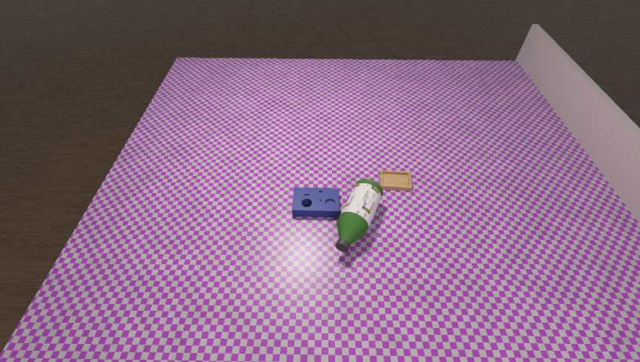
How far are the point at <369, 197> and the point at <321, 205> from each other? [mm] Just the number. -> 116
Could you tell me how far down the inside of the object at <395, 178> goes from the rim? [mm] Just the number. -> 8
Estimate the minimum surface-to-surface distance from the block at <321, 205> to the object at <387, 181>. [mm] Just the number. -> 109
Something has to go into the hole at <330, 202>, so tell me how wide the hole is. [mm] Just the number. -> 24
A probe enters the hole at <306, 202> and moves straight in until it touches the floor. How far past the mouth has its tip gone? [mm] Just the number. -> 24
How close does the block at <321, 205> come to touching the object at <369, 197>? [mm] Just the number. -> 10
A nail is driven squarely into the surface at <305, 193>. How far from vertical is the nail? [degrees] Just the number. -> 1
